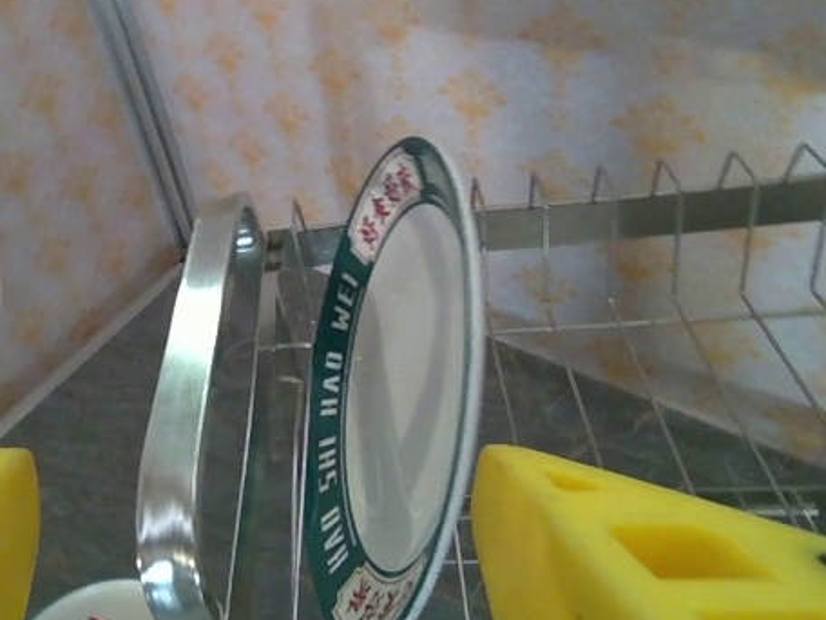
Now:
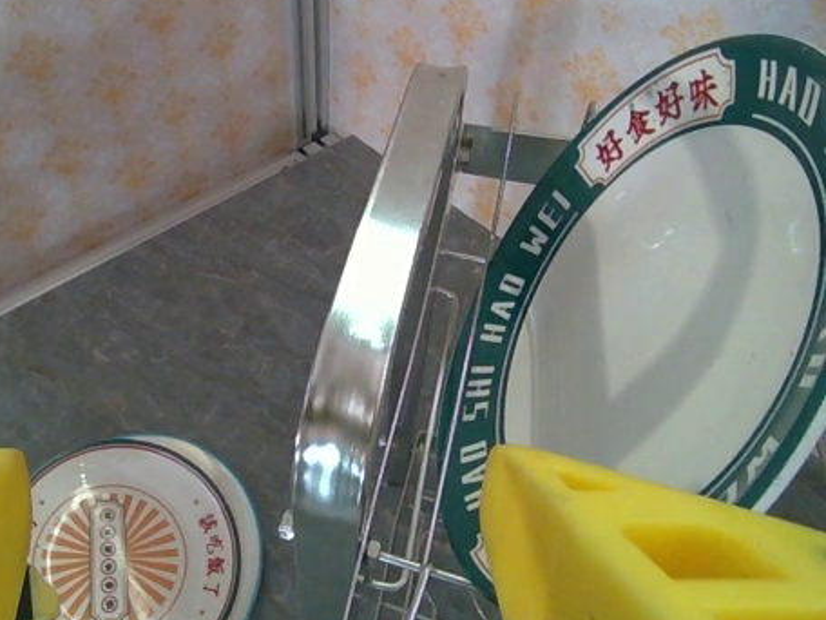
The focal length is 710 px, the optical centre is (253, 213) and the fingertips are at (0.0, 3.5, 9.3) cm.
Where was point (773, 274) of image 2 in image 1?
[456, 324]
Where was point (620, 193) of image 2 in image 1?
[382, 267]
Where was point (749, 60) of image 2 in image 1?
[417, 155]
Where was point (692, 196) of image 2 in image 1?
[418, 264]
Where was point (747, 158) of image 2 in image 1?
[436, 230]
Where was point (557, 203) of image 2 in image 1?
[348, 283]
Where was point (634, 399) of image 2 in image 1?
[413, 440]
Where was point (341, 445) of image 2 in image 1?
[173, 555]
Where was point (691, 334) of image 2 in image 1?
[432, 379]
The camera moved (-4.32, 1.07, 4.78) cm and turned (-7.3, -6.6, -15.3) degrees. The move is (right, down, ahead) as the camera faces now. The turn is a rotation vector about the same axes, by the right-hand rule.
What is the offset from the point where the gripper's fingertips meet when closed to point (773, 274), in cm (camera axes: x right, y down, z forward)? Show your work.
Same point in image 1: (456, 324)
Lens distortion: small
With the camera's turn undone = (456, 324) rotated by (7.3, 6.6, 15.3) degrees = (517, 298)
Disparity in x = 517 − 773 = -256 px
Pixels from centre = 517 − 253 = 264 px
Depth = (focal length × move right − pixels from centre × move ahead) ÷ disparity = (710 × (-4.32) − 264 × 4.78) ÷ (-256) = (-3067.2 − 1261.92) ÷ (-256) = -4329.12 ÷ (-256) = 16.9 cm
Right of the camera = (x − centre x) × depth ÷ focal length = (773 − 253) × 16.9 ÷ 710 = 12.4 cm
Down from the camera = (y − centre y) × depth ÷ focal length = (274 − 213) × 16.9 ÷ 710 = 1.5 cm
Offset = (right, down, depth) − fingertips = (12.4, 1.5, 16.9) − (0.0, 3.5, 9.3) = (12.4, -2.0, 7.6) cm
If I closed now, would that point be between the fingertips? no
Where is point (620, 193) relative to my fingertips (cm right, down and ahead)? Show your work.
Same point in image 1: (382, 267)
Lens distortion: small
With the camera's turn undone = (382, 267) rotated by (7.3, 6.6, 15.3) degrees = (460, 222)
Disparity in x = 460 − 620 = -160 px
Pixels from centre = 460 − 253 = 207 px
Depth = (focal length × move right − pixels from centre × move ahead) ÷ disparity = (710 × (-4.32) − 207 × 4.78) ÷ (-160) = (-3067.2 − 989.46) ÷ (-160) = -4056.66 ÷ (-160) = 25.4 cm
Right of the camera = (x − centre x) × depth ÷ focal length = (620 − 253) × 25.4 ÷ 710 = 13.1 cm
Down from the camera = (y − centre y) × depth ÷ focal length = (193 − 213) × 25.4 ÷ 710 = -0.7 cm
Offset = (right, down, depth) − fingertips = (13.1, -0.7, 25.4) − (0.0, 3.5, 9.3) = (13.1, -4.2, 16.1) cm
If I closed now, would that point be between the fingertips? no
